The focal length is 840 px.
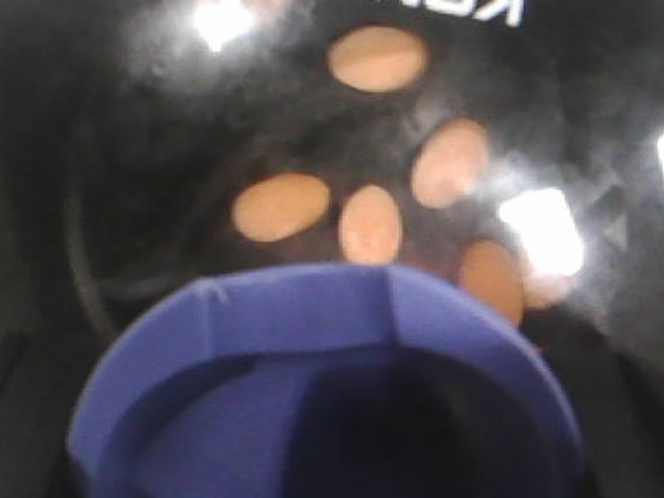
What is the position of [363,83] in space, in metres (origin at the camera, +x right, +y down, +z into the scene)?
(0.007, -0.038, 0.190)

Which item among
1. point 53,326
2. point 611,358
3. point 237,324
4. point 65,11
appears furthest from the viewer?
point 53,326

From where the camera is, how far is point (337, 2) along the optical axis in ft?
0.590

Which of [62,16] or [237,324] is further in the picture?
[62,16]

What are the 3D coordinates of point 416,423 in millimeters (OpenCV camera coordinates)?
(9, 18, 87)

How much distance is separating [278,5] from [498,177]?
64 millimetres

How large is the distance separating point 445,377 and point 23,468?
0.042 m

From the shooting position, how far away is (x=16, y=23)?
0.160 metres

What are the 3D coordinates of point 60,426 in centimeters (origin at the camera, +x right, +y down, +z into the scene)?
(-2.8, 1.8, 8.8)

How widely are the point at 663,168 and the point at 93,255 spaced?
0.129 meters

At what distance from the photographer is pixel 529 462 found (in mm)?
86

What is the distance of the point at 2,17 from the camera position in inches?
6.22

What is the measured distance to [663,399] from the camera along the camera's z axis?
93mm

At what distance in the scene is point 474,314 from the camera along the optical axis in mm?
83

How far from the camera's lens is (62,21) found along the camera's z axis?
166 millimetres

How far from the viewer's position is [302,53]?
0.608 feet

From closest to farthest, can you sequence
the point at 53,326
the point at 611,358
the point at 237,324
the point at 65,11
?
the point at 237,324
the point at 611,358
the point at 65,11
the point at 53,326

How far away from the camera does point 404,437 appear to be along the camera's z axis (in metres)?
0.088

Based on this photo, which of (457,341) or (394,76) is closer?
(457,341)

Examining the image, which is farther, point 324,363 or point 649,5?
point 649,5

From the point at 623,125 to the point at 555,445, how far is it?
0.115 m

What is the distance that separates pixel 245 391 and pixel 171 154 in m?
0.118
